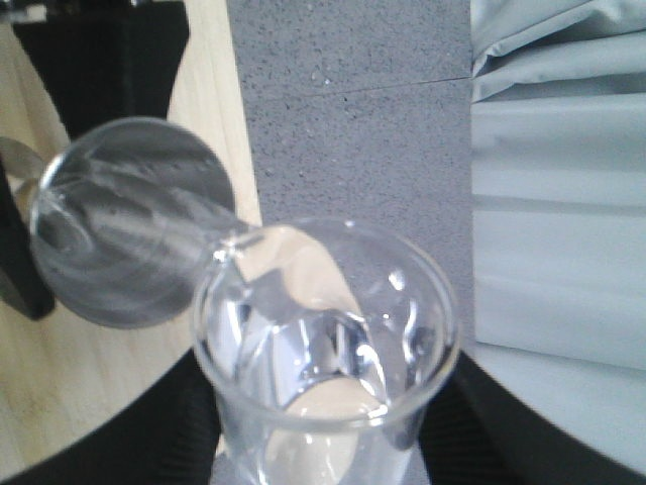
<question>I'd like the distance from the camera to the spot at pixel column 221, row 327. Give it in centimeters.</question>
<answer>~10.3 cm</answer>
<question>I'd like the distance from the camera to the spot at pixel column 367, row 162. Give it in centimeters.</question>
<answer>~41.8 cm</answer>
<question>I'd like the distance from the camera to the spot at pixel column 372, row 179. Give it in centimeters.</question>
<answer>~42.6 cm</answer>
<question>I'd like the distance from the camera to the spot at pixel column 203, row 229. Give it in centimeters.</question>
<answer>~11.3 cm</answer>
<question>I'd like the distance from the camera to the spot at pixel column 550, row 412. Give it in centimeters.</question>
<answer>~57.8 cm</answer>
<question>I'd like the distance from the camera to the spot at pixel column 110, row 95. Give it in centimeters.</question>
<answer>~12.1 cm</answer>
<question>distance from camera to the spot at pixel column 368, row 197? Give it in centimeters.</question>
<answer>~42.5 cm</answer>
